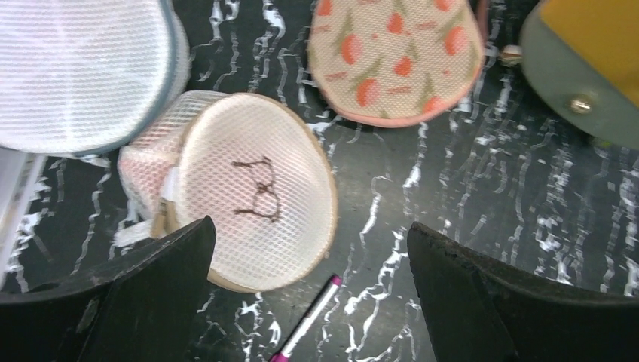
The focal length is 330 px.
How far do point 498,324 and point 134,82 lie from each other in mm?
253

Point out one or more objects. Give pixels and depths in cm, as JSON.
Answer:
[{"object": "laundry bag", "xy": [256, 189], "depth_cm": 25.8}]

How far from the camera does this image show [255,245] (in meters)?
0.25

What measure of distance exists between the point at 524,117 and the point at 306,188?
30.0cm

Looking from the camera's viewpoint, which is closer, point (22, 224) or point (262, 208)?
point (262, 208)

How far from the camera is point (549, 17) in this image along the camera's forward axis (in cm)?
29.1

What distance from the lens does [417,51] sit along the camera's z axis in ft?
1.08

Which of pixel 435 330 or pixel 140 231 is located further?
pixel 140 231

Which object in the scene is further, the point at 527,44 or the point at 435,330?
the point at 527,44

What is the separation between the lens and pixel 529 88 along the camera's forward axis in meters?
0.40

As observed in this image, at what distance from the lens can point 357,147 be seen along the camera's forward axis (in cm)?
37.1

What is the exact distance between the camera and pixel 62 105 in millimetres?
221

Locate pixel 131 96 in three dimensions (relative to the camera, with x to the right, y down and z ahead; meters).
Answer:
(-0.129, -0.062, 0.229)

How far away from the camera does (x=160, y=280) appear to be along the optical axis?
0.10m

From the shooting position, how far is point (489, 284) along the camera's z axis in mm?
77

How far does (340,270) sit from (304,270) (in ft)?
0.32

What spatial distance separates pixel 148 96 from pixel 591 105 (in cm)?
42.5

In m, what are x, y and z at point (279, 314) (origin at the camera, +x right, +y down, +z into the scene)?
(-0.037, 0.142, 0.354)
